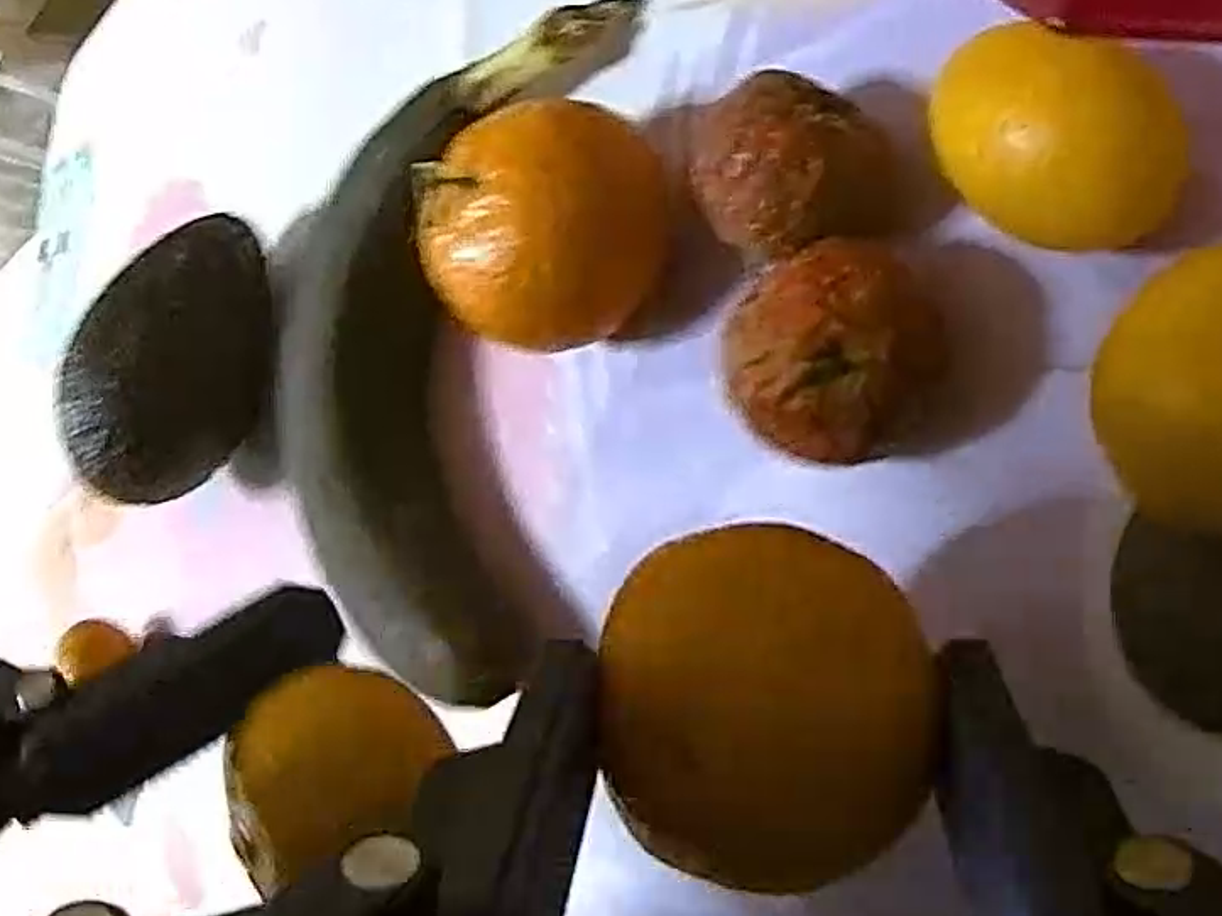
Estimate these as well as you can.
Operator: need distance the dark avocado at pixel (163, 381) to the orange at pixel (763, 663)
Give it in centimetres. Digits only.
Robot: 19.5
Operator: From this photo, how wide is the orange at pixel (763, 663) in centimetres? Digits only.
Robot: 3.7
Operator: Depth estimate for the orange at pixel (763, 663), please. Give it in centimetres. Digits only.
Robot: 10.5
